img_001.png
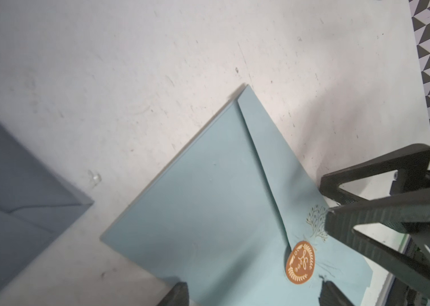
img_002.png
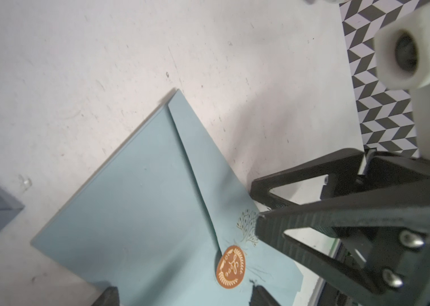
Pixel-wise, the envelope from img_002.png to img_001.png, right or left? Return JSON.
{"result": "right"}
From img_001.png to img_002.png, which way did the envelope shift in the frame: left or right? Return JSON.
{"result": "left"}
